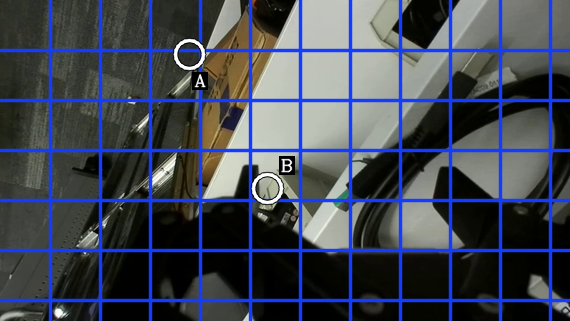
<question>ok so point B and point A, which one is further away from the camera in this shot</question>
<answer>point A</answer>
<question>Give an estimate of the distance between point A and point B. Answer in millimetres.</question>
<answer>1285 mm</answer>
